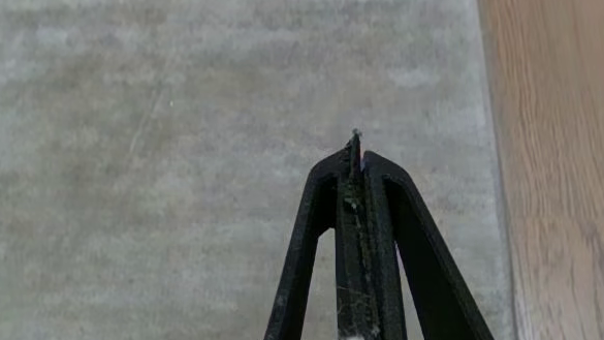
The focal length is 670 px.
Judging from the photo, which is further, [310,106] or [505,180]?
[310,106]

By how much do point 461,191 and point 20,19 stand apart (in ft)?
2.244

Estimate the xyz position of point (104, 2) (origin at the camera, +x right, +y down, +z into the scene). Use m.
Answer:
(-0.296, -0.248, 1.004)

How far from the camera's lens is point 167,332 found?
0.746 m

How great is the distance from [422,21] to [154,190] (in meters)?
0.453

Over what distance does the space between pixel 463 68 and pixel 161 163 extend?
1.409ft

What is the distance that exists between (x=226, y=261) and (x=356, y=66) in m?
0.334

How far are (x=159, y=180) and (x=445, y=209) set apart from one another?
359 mm

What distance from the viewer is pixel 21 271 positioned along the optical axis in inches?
31.17

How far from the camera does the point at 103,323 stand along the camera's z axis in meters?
0.753

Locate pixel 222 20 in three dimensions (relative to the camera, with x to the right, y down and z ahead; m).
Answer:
(-0.117, -0.216, 0.980)

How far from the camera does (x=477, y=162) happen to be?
0.848 metres

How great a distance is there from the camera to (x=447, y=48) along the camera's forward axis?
943 millimetres

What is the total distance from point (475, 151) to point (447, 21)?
22.2cm

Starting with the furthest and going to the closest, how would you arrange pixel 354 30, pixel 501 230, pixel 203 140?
1. pixel 354 30
2. pixel 203 140
3. pixel 501 230

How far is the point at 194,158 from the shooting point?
86.2cm

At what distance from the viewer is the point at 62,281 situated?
782 millimetres

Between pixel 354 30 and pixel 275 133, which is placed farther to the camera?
pixel 354 30

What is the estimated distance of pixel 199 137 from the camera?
0.878 meters

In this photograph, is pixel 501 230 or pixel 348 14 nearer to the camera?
pixel 501 230

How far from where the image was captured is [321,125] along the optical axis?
34.73 inches

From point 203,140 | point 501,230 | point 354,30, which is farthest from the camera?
point 354,30

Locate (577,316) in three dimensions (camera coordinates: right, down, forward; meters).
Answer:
(0.315, 0.169, 0.750)
